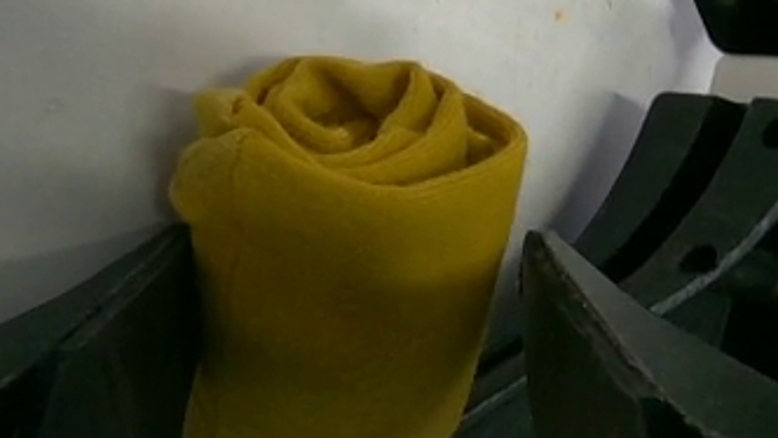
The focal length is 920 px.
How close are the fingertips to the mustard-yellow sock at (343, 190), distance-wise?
It's 1.1in.
